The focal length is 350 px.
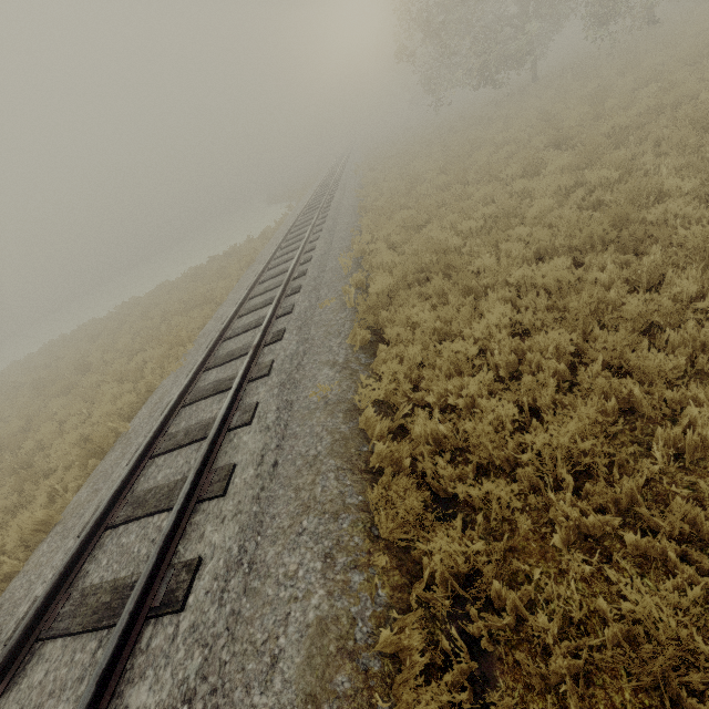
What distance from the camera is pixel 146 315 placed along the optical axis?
54.9 feet

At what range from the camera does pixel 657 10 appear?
25000mm

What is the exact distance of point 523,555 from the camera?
312 centimetres

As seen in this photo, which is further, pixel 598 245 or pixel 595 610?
pixel 598 245

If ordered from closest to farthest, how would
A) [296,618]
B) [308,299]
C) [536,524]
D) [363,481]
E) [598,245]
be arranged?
[296,618]
[536,524]
[363,481]
[598,245]
[308,299]

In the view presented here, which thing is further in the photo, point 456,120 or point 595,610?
point 456,120

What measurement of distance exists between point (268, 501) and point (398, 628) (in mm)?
1970

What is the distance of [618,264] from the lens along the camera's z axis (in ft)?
17.9

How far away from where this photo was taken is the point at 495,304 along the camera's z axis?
530 cm

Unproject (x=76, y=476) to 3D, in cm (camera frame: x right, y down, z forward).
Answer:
(-579, 255, 739)

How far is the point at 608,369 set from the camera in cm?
405

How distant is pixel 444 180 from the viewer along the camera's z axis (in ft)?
41.9

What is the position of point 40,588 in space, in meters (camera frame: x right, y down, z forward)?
(-3.99, 2.98, 4.51)

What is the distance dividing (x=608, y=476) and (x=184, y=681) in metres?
4.03

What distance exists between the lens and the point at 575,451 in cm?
324

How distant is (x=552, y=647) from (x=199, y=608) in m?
2.96

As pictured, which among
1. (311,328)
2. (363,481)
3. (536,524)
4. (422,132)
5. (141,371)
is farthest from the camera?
(422,132)

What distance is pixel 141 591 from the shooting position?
3.48 m

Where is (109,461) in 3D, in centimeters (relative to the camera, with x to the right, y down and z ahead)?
(-472, 206, 682)

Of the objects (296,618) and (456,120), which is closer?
(296,618)
